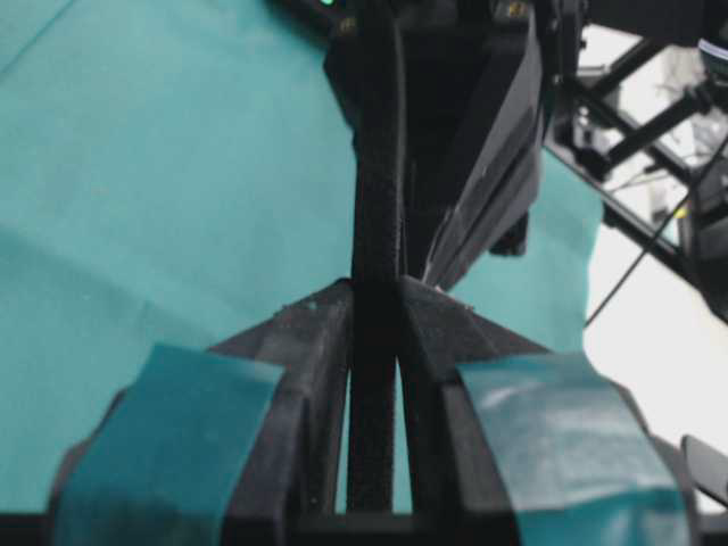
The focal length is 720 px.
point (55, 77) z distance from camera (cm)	44.4
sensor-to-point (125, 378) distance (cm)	37.7
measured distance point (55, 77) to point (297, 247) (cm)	18.4
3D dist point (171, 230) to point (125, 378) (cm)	10.2
